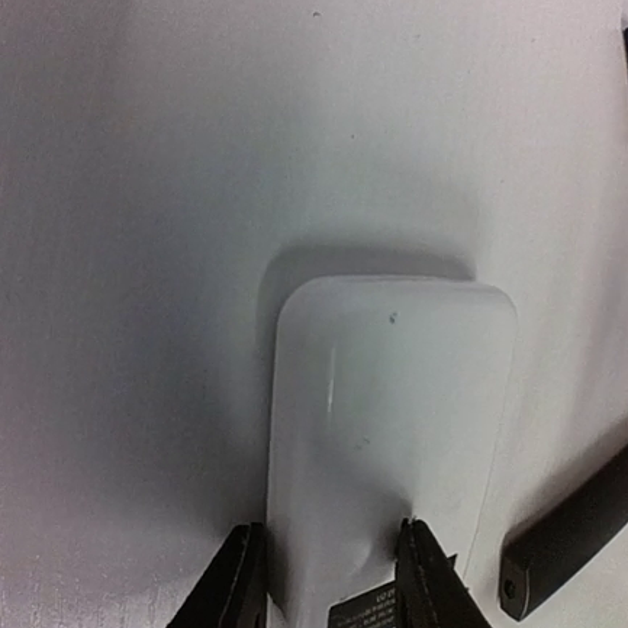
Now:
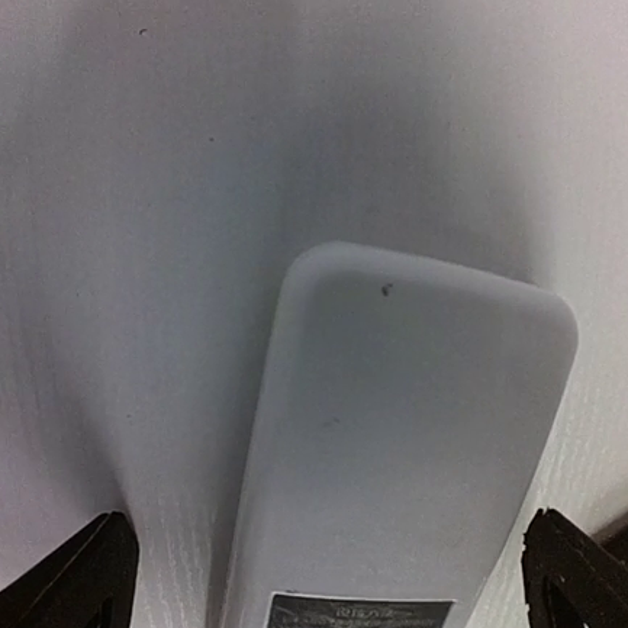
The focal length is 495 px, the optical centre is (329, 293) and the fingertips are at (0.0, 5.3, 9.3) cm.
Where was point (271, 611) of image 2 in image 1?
[329, 622]
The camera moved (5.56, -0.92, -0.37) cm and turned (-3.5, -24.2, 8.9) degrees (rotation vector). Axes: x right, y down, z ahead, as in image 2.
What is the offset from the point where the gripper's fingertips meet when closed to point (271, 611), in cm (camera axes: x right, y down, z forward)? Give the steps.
In image 1: (329, 622)
Lens distortion: large, but it mostly cancels out here
Without the rotation = (329, 622) rotated by (3.5, 24.2, -8.9) degrees = (602, 594)
Parallax in x = 602 − 271 = 331 px
Pixels from centre = 602 − 329 = 273 px
Depth = (focal length × move right − pixels from centre × move ahead) / parallax = (495 × 5.56 − 273 × (-0.37)) / 331 = (2752.2 − (-101.01)) / 331 = 2853.21 / 331 = 8.6 cm
Right of the camera ≈ -1.2 cm
Down from the camera ≈ 6.5 cm
Offset = (right, down, depth) − fingertips = (-1.2, 6.5, 8.6) − (0.0, 5.3, 9.3) = (-1.2, 1.2, -0.7) cm
Would the fingertips close on that exact spot? yes
